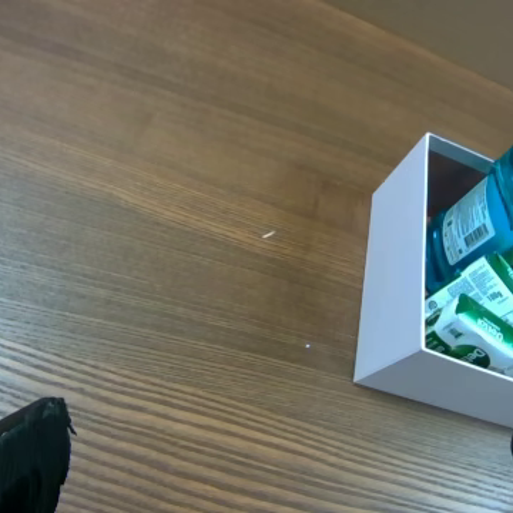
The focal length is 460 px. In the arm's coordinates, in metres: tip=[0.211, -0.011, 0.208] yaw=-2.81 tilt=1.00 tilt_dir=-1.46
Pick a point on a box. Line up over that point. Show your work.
Box: at (402, 369)
Spot straight below the gripper: (167, 480)
Offset right in the image ≈ 0.140 m
Offset up in the image ≈ 0.069 m
Image right, in the arm's axes = (cos(yaw), sin(yaw)) = (cos(-2.81), sin(-2.81)) = (-0.946, -0.326)
Image up, in the arm's axes = (-sin(yaw), cos(yaw)) = (0.326, -0.946)
Move = offset right · image right + offset up · image up = 0.140 · (-0.946, -0.326) + 0.069 · (0.326, -0.946) = (-0.110, -0.111) m
New position = tip + move = (0.211, -0.011) + (-0.110, -0.111) = (0.101, -0.122) m
Length of the move = √((-0.110)² + (-0.111)²) = 0.156 m
Lined up already (within 0.02 m)? 0.156 ≥ 0.02, so no
